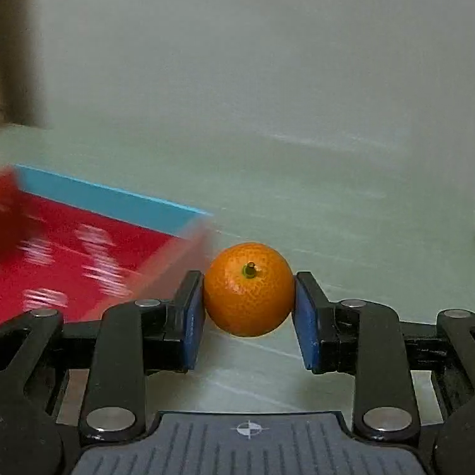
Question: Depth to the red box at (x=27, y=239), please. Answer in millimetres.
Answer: 322 millimetres

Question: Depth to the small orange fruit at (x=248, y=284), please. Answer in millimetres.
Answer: 116 millimetres

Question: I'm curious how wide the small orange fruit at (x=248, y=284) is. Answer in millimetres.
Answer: 23 millimetres

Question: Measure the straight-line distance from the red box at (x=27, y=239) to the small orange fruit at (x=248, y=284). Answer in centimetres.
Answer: 26.3 centimetres

